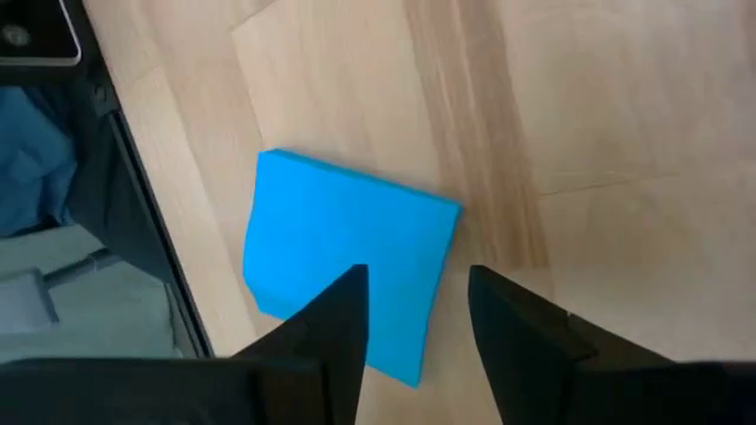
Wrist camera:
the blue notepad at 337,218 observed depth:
13.1 centimetres
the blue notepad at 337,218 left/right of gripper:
left
